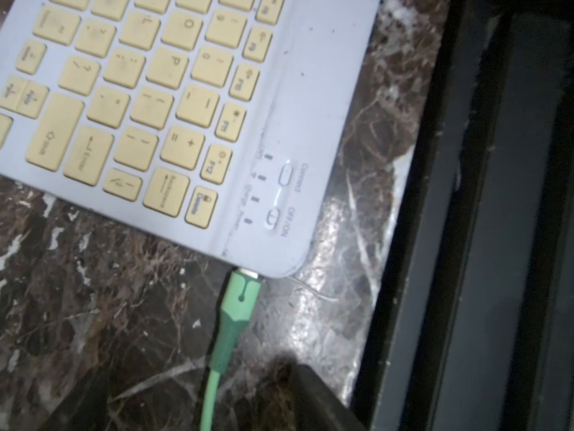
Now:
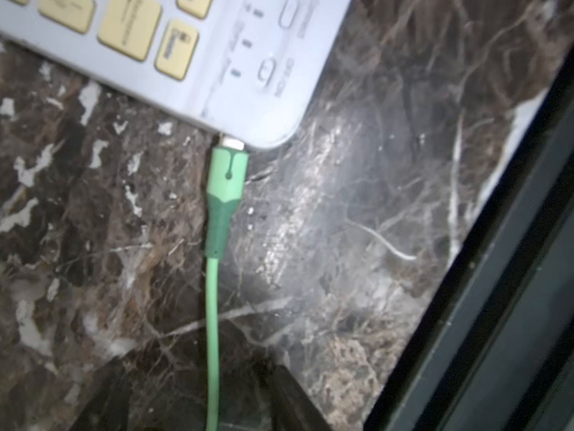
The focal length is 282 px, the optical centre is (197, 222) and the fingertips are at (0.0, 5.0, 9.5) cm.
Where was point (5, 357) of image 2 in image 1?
out of view
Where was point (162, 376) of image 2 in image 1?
out of view
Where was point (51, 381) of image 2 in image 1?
out of view
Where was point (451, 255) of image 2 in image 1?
[373, 293]
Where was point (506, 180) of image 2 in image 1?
[402, 221]
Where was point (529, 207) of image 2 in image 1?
[432, 241]
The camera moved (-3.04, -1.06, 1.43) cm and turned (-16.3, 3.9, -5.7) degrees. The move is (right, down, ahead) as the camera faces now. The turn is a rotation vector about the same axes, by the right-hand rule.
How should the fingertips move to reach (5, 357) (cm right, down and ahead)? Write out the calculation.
Same point in image 1: out of view, so can't triangulate
Depth ≈ 9.6 cm
Right of the camera ≈ -6.5 cm
Down from the camera ≈ 4.3 cm
From the fingertips = (right, down, depth) - fingertips = (-6.5, 4.3, 9.6) - (0.0, 5.0, 9.5) = (-6.5, -0.7, 0.1) cm
Between the fingers? no
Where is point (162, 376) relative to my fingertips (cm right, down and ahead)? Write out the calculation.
Same point in image 1: out of view, so can't triangulate
Depth ≈ 9.7 cm
Right of the camera ≈ -1.2 cm
Down from the camera ≈ 5.0 cm
From the fingertips = (right, down, depth) - fingertips = (-1.2, 5.0, 9.7) - (0.0, 5.0, 9.5) = (-1.2, 0.0, 0.2) cm
Between the fingers? yes
